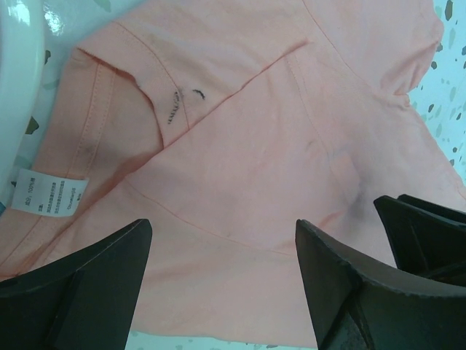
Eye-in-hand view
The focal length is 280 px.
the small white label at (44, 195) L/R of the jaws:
left
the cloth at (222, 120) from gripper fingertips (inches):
3.7
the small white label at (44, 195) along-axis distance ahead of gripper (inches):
0.8
